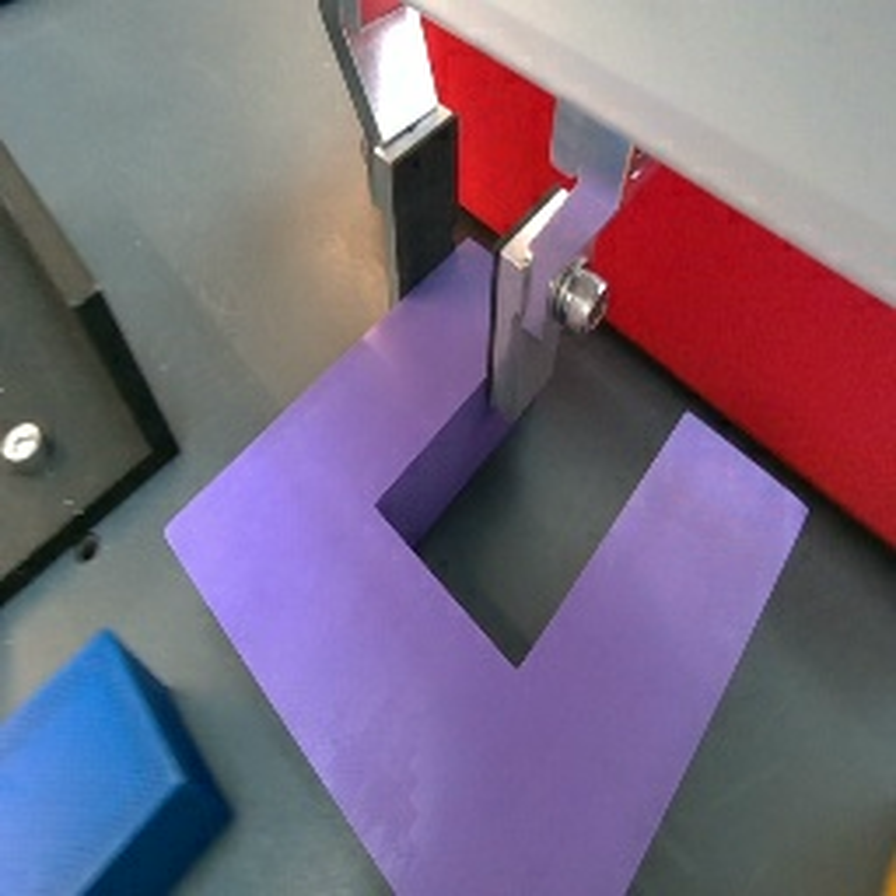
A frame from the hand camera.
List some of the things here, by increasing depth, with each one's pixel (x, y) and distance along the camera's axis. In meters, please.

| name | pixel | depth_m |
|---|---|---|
| blue block | [103, 785] | 0.095 |
| red block | [792, 351] | 0.137 |
| black plate | [68, 369] | 0.168 |

